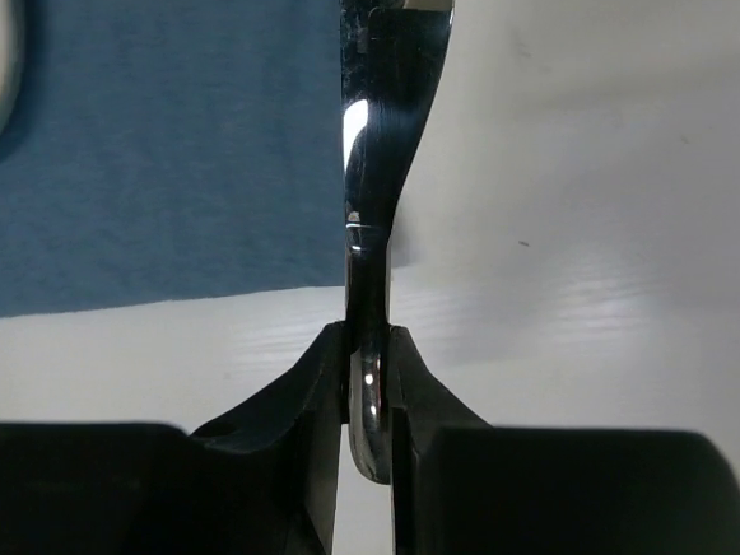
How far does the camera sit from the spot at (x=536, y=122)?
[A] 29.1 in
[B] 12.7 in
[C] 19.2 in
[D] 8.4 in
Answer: [D]
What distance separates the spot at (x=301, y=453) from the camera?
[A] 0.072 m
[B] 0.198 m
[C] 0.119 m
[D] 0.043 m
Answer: [A]
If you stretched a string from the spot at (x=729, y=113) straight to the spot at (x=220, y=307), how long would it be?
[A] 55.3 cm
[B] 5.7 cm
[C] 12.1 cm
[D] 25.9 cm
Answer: [D]
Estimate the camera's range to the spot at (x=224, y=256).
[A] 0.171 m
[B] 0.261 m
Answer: [B]
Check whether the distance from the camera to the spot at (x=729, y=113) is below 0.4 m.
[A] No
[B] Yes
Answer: [B]
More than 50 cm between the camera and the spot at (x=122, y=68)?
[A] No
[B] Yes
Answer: [A]
